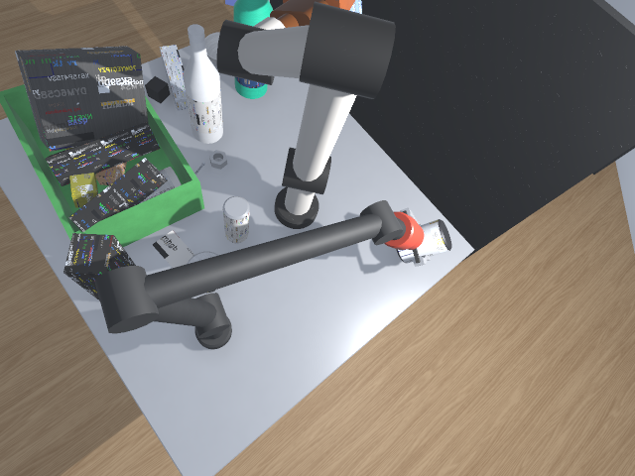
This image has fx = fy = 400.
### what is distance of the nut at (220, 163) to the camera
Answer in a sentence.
The distance between the lens and the nut at (220, 163) is 0.972m.

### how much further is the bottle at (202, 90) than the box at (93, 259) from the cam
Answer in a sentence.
With the box at (93, 259) set to zero depth, the bottle at (202, 90) sits at 0.182m.

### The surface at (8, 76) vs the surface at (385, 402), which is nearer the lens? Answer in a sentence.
Comparing how far the surface at (8, 76) and the surface at (385, 402) are from the camera, the nearer is the surface at (385, 402).

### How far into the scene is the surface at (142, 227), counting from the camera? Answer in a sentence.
The depth at the surface at (142, 227) is 0.850m.

